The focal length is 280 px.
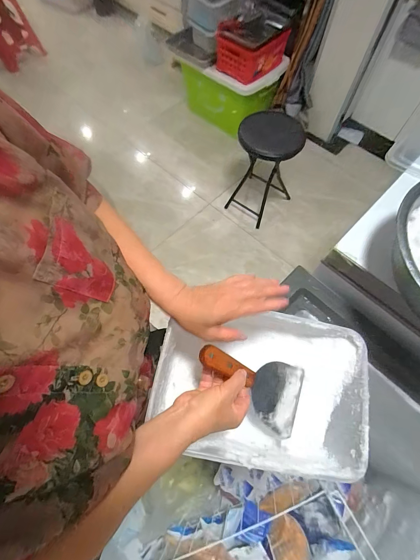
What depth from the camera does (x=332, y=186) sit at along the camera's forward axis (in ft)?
5.259

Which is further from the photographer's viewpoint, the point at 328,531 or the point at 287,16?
the point at 287,16

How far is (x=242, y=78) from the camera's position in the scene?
1.599m

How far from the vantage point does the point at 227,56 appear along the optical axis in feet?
5.045

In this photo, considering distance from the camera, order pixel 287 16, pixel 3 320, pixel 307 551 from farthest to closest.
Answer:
1. pixel 287 16
2. pixel 307 551
3. pixel 3 320

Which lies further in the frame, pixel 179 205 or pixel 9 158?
pixel 179 205

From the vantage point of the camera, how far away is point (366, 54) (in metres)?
1.461

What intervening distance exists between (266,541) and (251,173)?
152.8 cm

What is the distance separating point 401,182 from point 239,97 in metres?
1.331

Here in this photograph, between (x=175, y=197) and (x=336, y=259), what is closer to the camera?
(x=336, y=259)

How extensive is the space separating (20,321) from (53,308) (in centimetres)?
2.9

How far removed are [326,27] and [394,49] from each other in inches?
16.21

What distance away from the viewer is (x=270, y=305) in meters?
0.376

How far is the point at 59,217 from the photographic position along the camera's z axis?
0.785 feet

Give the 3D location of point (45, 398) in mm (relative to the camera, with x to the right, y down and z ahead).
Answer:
(-130, 93, 221)

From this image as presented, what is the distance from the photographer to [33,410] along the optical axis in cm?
21.4

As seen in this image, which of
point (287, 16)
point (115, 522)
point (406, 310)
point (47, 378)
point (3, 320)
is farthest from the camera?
point (287, 16)

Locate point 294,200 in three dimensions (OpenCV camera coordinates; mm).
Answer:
(482, -452, 1586)

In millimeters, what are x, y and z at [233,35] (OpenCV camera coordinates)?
(119, -1238, 1410)

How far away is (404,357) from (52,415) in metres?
0.582

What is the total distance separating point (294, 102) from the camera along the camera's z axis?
62.13 inches

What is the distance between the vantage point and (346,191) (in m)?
1.571

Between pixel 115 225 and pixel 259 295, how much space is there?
0.224m
